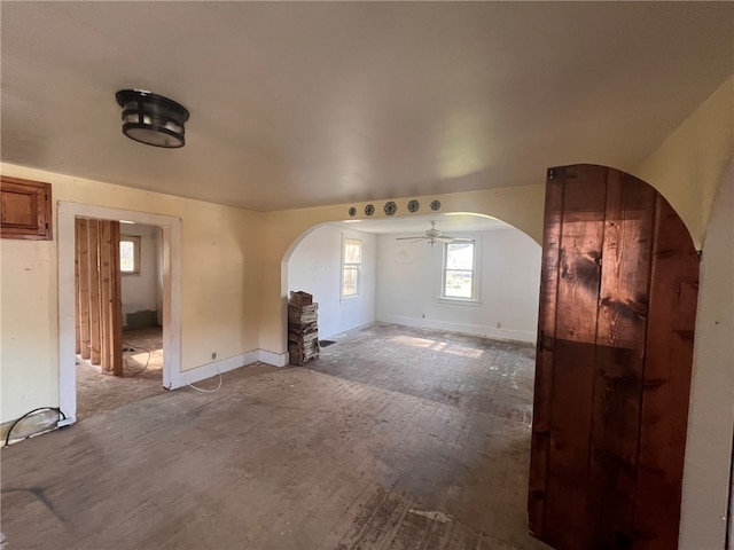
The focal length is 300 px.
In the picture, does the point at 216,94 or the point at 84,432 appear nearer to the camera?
the point at 216,94

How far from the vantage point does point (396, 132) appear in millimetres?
1719

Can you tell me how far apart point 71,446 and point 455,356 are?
485 centimetres

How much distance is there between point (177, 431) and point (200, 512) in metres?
1.12

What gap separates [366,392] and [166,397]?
2284 mm

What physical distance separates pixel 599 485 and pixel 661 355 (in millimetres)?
743

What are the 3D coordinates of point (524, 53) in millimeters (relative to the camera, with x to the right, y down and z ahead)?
(542, -763, 1038)

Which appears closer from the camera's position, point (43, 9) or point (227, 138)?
point (43, 9)

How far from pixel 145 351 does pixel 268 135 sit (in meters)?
5.18

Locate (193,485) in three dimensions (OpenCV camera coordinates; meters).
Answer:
(-1.20, 1.46, 2.09)

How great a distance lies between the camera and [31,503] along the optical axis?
189 cm

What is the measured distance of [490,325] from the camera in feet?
22.1

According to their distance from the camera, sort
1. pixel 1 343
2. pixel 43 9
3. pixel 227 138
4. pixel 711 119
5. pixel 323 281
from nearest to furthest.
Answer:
pixel 43 9 → pixel 711 119 → pixel 227 138 → pixel 1 343 → pixel 323 281

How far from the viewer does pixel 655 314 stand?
1.35 m

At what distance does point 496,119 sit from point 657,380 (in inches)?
56.5

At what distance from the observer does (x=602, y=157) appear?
6.92ft

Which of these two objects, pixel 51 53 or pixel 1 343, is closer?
pixel 51 53

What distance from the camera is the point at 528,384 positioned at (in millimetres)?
4086

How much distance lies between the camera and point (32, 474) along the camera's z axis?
214 centimetres

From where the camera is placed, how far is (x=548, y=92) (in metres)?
1.28

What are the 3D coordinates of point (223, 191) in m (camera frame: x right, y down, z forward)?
(-1.56, -0.90, 3.28)

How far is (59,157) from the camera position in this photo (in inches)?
88.2

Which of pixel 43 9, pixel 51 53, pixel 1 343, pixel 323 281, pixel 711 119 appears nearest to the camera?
pixel 43 9
